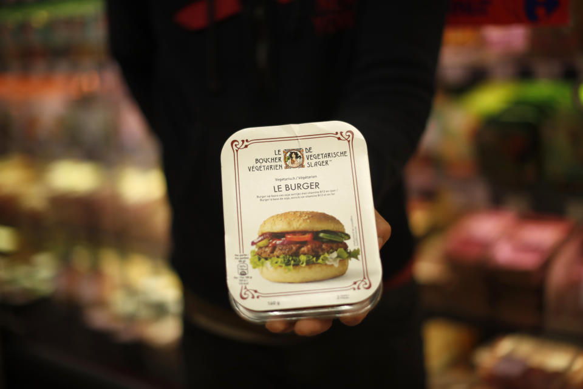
From the lens, the packaged veggie burger is about 75.6 centimeters away.
The image puts the surface at (x=246, y=306) at a depth of 73.9 centimeters.
The estimated distance from the packaged veggie burger at (x=299, y=222) to the surface at (x=257, y=261) is 5.1 centimeters.
